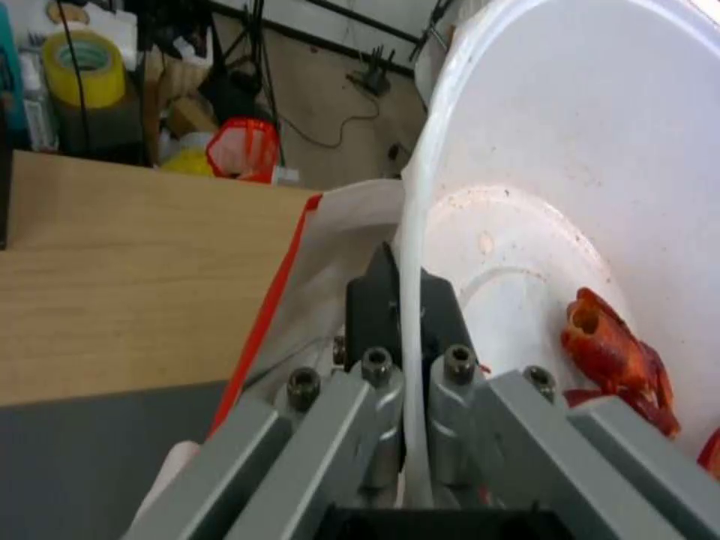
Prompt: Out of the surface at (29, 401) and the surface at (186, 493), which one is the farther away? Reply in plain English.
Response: Between the surface at (29, 401) and the surface at (186, 493), the one lying at greater depth is the surface at (29, 401).

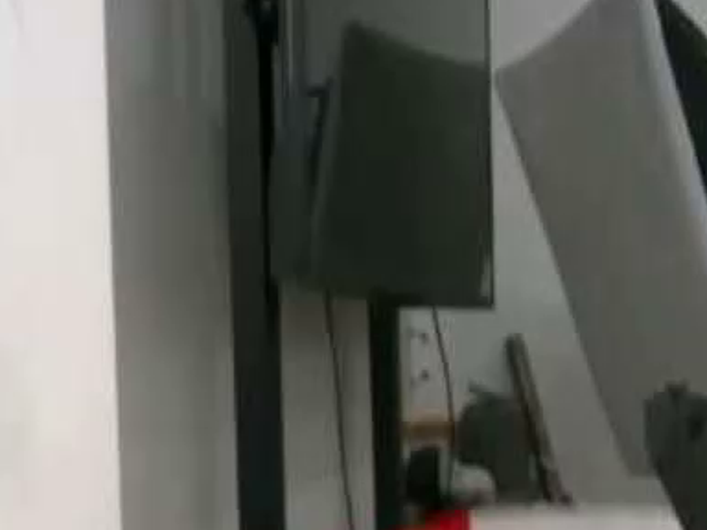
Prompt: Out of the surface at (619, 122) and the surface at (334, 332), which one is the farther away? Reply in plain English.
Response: Between the surface at (619, 122) and the surface at (334, 332), the one lying at greater depth is the surface at (619, 122).

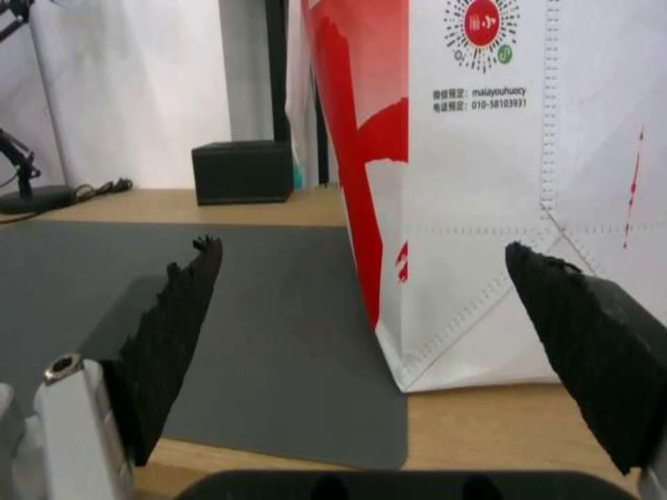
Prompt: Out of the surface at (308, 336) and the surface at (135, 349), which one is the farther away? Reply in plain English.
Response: Between the surface at (308, 336) and the surface at (135, 349), the one lying at greater depth is the surface at (308, 336).

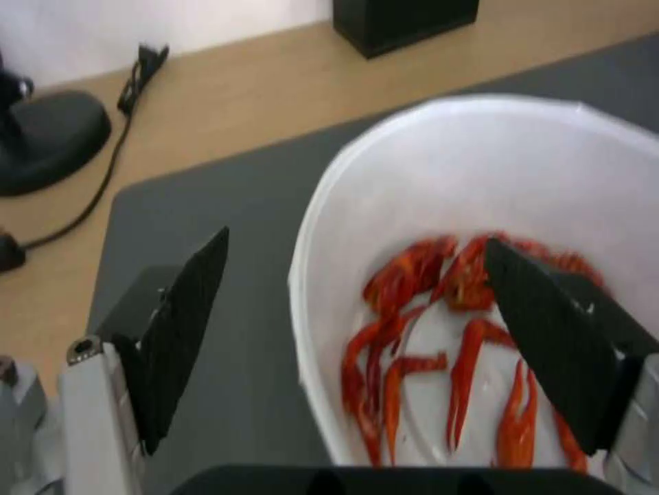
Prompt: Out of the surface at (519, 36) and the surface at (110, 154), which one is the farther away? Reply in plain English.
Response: Between the surface at (519, 36) and the surface at (110, 154), the one lying at greater depth is the surface at (519, 36).

